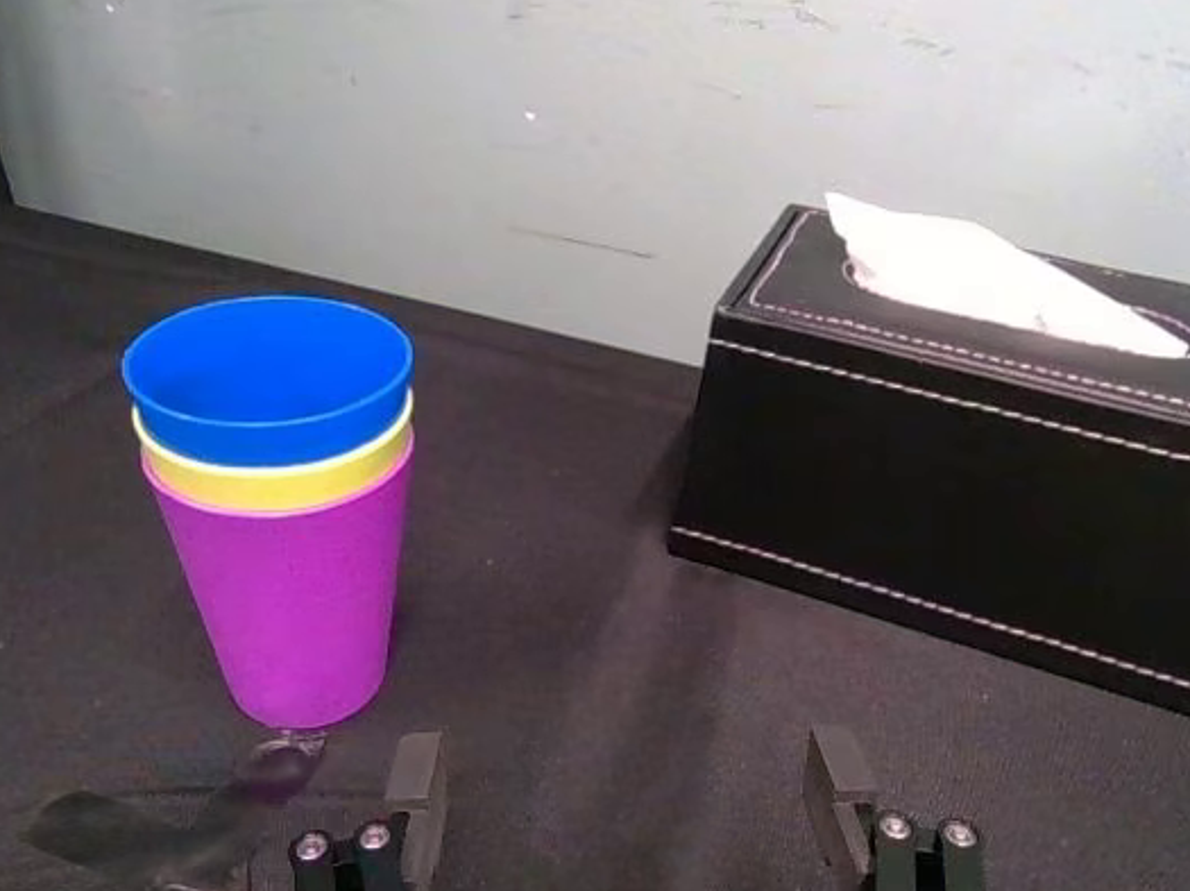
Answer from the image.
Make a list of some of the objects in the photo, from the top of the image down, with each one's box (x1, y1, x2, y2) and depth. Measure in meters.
- white tissue: [825, 193, 1190, 358], 0.290 m
- blue plastic cup: [122, 297, 413, 467], 0.234 m
- yellow plastic cup: [131, 392, 413, 512], 0.194 m
- purple plastic cup: [143, 438, 413, 728], 0.211 m

